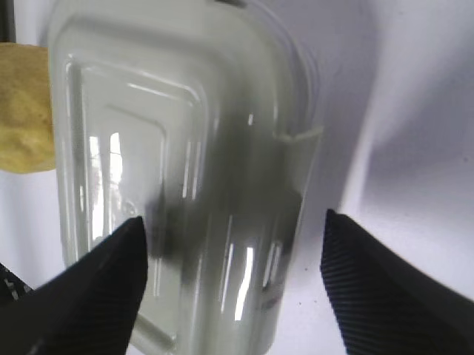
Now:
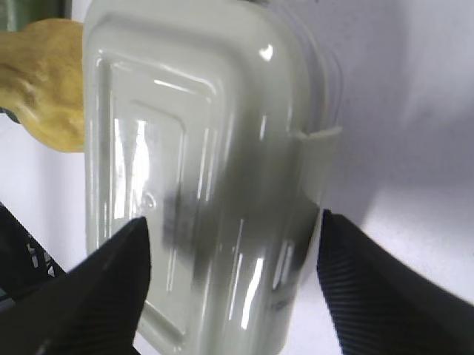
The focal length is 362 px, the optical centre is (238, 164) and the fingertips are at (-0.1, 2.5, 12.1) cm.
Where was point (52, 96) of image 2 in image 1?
[2, 118]
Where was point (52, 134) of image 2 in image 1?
[6, 156]
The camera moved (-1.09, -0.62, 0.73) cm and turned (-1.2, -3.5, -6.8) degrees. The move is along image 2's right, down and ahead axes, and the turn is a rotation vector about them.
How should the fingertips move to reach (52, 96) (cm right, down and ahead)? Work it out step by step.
In image 1: (2, 118)
Lens distortion: small
Corrected for the turn = (2, 118) rotated by (1.2, 3.5, 6.8) degrees = (39, 87)
Parallax in x = 39 - 52 = -13 px
Pixels from centre = 39 - 238 = -199 px
Depth = (focal length × move right - pixels from centre × move ahead) / parallax = (362 × (-1.09) - (-199) × 0.73) / (-13) = (-394.58 - (-145.27)) / (-13) = -249.31 / (-13) = 19.2 cm
Right of the camera ≈ -9.7 cm
Down from the camera ≈ -3.6 cm
Offset = (right, down, depth) - fingertips = (-9.7, -3.6, 19.2) - (-0.1, 2.5, 12.1) = (-9.6, -6.1, 7.1) cm
If I closed now, would that point be between the fingertips? no
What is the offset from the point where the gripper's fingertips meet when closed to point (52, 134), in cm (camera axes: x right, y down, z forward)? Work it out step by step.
In image 1: (6, 156)
Lens distortion: small
Corrected for the turn = (6, 156) rotated by (1.2, 3.5, 6.8) degrees = (39, 124)
Parallax in x = 39 - 52 = -13 px
Pixels from centre = 39 - 238 = -199 px
Depth = (focal length × move right - pixels from centre × move ahead) / parallax = (362 × (-1.09) - (-199) × 0.73) / (-13) = (-394.58 - (-145.27)) / (-13) = -249.31 / (-13) = 19.2 cm
Right of the camera ≈ -9.7 cm
Down from the camera ≈ -1.6 cm
Offset = (right, down, depth) - fingertips = (-9.7, -1.6, 19.2) - (-0.1, 2.5, 12.1) = (-9.6, -4.1, 7.1) cm
If I closed now, would that point be between the fingertips? no
